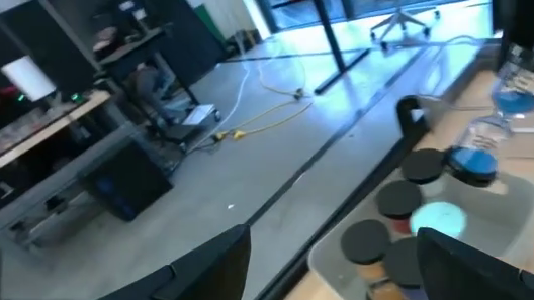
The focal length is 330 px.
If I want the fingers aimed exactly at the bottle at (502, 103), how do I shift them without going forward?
5.2 inches to the right; 1.2 inches up.
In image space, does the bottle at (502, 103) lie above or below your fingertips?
Above.
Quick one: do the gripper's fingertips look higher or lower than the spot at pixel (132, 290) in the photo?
Higher.
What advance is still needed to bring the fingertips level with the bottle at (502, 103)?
5.4 inches.
